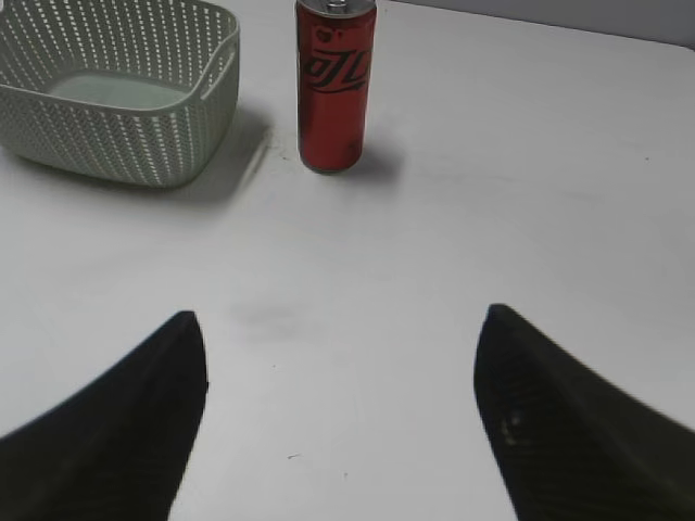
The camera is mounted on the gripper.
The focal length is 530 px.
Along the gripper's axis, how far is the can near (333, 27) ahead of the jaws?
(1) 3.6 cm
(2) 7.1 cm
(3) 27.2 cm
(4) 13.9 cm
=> 3
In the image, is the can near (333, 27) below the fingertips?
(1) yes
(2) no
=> 2
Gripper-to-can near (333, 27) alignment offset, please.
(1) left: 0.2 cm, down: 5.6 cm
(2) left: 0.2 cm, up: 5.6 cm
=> 2
